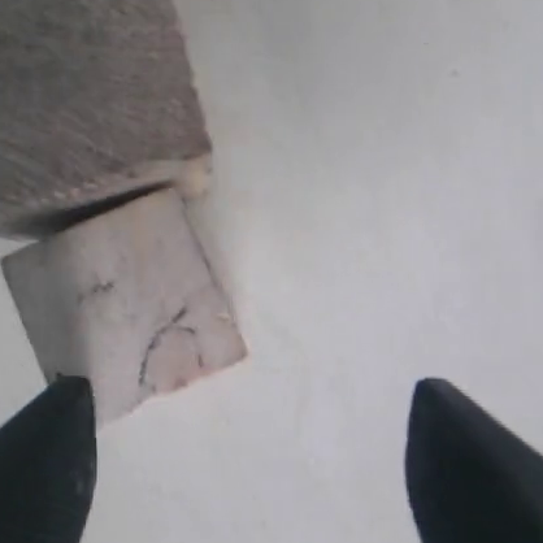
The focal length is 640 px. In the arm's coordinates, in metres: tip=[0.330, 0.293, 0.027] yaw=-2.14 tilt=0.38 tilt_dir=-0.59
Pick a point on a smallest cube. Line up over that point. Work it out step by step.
Smallest cube: at (125, 312)
Where the gripper would land: (242, 370)
Offset right in the image: about -0.025 m
Offset up in the image: about 0.018 m
Image right, in the arm's axes = (cos(yaw), sin(yaw)) = (cos(-2.14), sin(-2.14)) = (-0.539, -0.842)
Image up, in the arm's axes = (-sin(yaw), cos(yaw)) = (0.842, -0.539)
Move = offset right * image right + offset up * image up = -0.025 * (-0.539, -0.842) + 0.018 * (0.842, -0.539) = (0.029, 0.011) m
Target = tip + move = (0.330, 0.293) + (0.029, 0.011) = (0.359, 0.304) m
Distance to move = sqrt(0.029^2 + 0.011^2) = 0.031 m
Lined up to begin with (within 0.02 m)? 0.031 >= 0.02, so no
